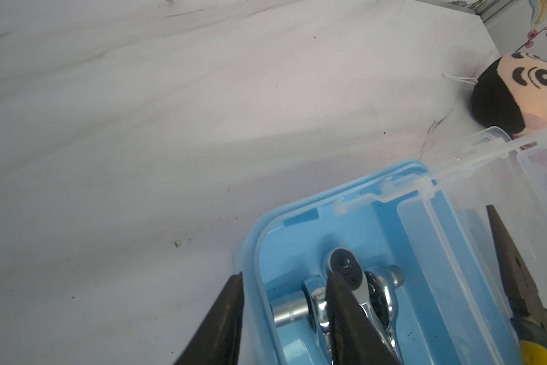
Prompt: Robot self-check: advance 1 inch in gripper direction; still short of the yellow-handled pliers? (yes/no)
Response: No

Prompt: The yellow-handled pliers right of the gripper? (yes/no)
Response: Yes

